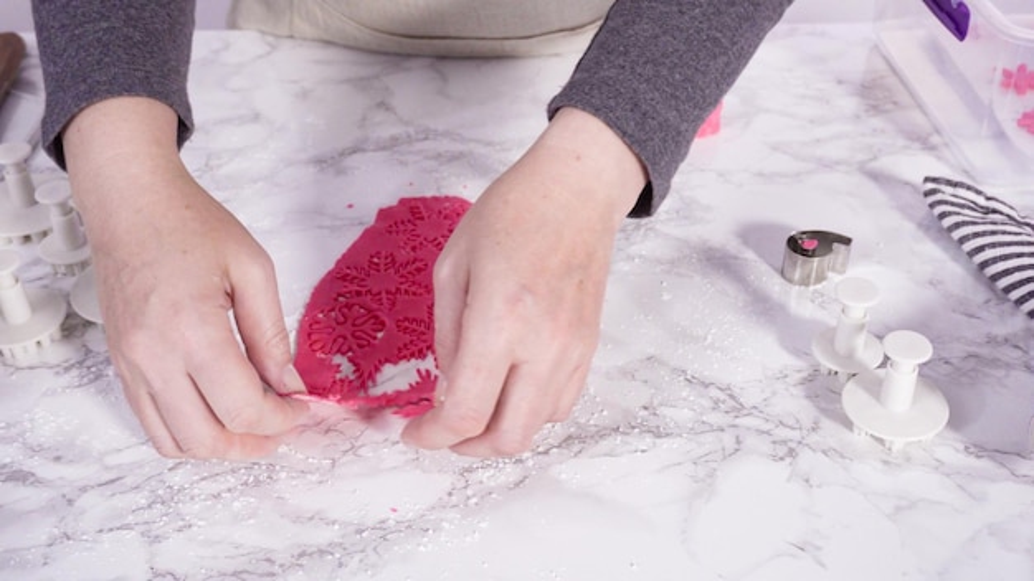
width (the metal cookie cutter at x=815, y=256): 26 millimeters
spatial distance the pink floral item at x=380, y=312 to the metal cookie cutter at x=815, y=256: 211 millimeters
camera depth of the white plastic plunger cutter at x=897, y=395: 739 millimeters
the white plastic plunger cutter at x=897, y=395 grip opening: 45 millimeters
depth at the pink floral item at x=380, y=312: 823 millimeters
